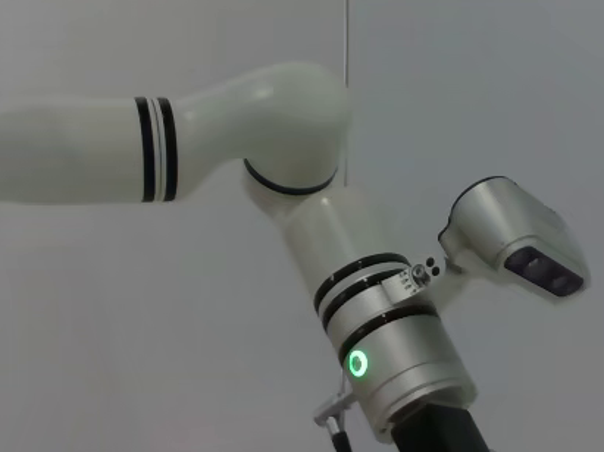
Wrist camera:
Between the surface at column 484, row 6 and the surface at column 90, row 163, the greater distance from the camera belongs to the surface at column 484, row 6.
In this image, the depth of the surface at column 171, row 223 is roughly 73.1 cm.
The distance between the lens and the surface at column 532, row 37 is 74.7 cm.
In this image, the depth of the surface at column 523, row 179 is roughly 75.5 cm.
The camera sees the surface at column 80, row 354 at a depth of 73.7 cm.
